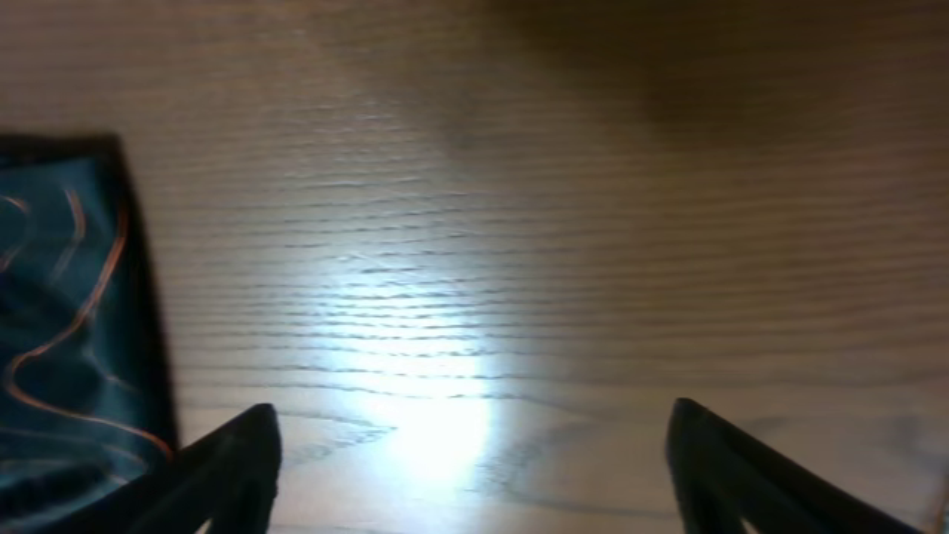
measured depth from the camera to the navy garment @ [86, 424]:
20.0 centimetres.
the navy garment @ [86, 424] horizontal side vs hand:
Left.
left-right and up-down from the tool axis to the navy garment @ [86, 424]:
Left by 16.1 centimetres, then down by 7.3 centimetres.
